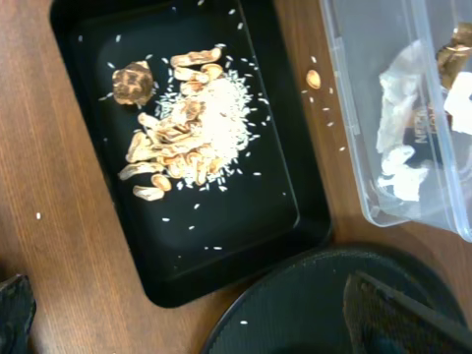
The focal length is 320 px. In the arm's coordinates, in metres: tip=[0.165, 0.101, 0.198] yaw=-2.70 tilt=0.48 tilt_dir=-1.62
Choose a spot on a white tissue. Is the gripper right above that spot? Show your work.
White tissue: at (471, 119)
Spot straight below the gripper: (136, 206)
Offset right in the picture: about 0.364 m
Offset up in the picture: about 0.093 m
Picture right, in the arm's axes = (cos(yaw), sin(yaw)) = (cos(-2.70), sin(-2.70)) = (-0.904, -0.427)
Picture up, in the arm's axes = (-sin(yaw), cos(yaw)) = (0.427, -0.904)
Move = offset right * picture right + offset up * picture up = 0.364 * (-0.904, -0.427) + 0.093 * (0.427, -0.904) = (-0.289, -0.239) m
New position = tip + move = (0.165, 0.101) + (-0.289, -0.239) = (-0.124, -0.138) m
Distance to move = sqrt((-0.289)^2 + (-0.239)^2) = 0.375 m
Lined up (within 0.02 m)? 0.375 >= 0.02, so no
